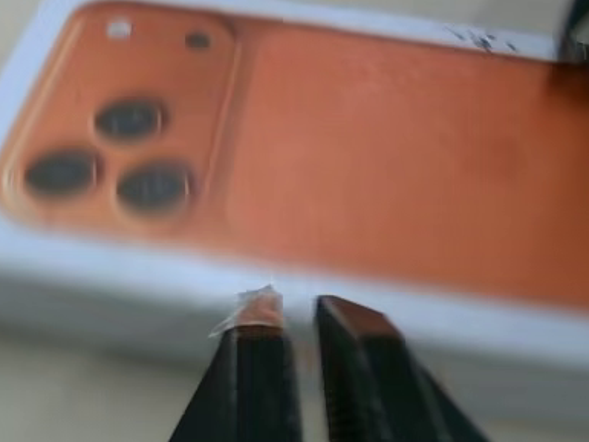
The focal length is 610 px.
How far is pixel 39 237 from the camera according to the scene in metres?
0.113

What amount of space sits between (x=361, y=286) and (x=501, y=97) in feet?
0.212

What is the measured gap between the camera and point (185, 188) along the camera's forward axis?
12.3 cm

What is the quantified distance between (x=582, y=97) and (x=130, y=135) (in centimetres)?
10.6

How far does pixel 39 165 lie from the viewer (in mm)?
124

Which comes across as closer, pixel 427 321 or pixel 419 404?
pixel 419 404

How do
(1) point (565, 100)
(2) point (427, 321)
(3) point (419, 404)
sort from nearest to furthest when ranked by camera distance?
(3) point (419, 404), (2) point (427, 321), (1) point (565, 100)

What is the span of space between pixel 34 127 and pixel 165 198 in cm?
3.6

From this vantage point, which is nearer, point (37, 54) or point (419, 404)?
point (419, 404)

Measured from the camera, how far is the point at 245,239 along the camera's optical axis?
0.385 feet

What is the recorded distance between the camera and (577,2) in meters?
0.161

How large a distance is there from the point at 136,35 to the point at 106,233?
0.057 meters

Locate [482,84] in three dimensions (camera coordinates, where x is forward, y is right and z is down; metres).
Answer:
(0.150, 0.044, -0.032)

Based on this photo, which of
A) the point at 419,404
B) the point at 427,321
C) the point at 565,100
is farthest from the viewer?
the point at 565,100

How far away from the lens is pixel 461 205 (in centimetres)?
12.8

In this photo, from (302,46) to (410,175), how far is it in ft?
0.144

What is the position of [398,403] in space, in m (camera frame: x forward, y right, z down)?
(0.068, 0.012, 0.020)

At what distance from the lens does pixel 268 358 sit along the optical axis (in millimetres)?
73

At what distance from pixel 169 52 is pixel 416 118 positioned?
60 mm

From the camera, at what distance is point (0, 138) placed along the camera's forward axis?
12.7cm

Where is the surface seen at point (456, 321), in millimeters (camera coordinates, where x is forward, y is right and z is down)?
(110, 29, 18)

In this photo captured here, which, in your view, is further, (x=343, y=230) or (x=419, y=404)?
(x=343, y=230)

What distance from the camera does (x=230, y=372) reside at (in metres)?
0.071
